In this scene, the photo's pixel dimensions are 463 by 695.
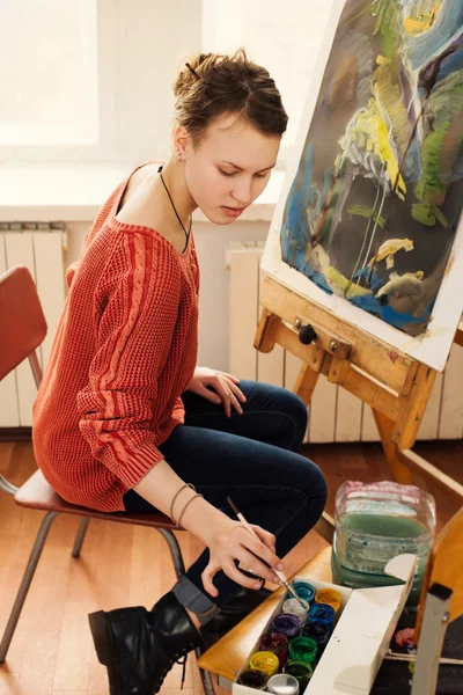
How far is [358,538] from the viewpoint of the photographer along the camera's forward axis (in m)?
1.69

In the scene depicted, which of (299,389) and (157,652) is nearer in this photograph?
(157,652)

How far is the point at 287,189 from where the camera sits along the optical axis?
2.01 m

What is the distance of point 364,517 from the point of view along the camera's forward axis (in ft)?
5.84

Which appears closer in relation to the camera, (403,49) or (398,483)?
(403,49)

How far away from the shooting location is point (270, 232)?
80.0 inches

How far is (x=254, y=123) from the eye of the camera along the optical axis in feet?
4.37

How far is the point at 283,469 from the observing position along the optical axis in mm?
1559

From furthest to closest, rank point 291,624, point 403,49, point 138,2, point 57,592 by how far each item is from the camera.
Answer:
point 138,2
point 57,592
point 403,49
point 291,624

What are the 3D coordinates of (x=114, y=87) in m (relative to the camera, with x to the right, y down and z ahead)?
(-0.35, -0.77, 2.61)

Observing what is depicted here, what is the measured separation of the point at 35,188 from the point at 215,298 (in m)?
0.60

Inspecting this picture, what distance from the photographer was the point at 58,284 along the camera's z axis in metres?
2.45

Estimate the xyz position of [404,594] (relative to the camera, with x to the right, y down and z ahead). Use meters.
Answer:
(0.25, 0.36, 1.30)

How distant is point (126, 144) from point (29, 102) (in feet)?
1.04

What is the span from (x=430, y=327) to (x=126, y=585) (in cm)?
98

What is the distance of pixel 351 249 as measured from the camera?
179 centimetres

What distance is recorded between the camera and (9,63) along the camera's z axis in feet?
8.59

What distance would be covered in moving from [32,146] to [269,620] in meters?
1.80

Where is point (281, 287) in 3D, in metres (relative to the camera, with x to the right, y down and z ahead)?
(0.11, -0.13, 1.98)

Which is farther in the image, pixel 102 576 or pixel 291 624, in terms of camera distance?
pixel 102 576

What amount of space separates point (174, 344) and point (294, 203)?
0.63 metres

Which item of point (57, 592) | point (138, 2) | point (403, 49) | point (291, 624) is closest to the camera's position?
point (291, 624)

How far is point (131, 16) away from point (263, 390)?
127cm
